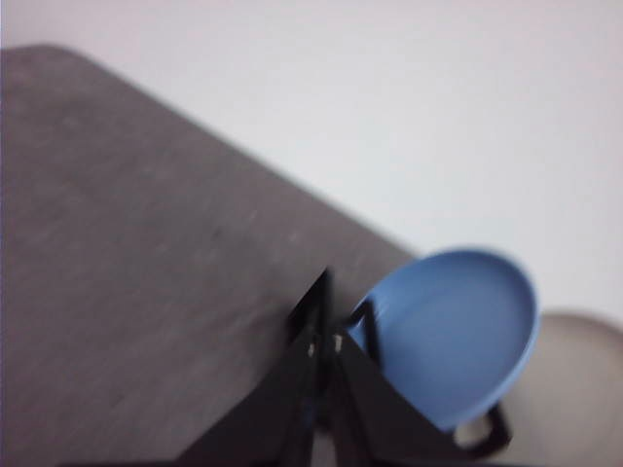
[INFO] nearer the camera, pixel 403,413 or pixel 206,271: pixel 403,413
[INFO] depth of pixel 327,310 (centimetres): 38.4
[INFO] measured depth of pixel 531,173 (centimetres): 72.7
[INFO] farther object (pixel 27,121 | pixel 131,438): pixel 27,121
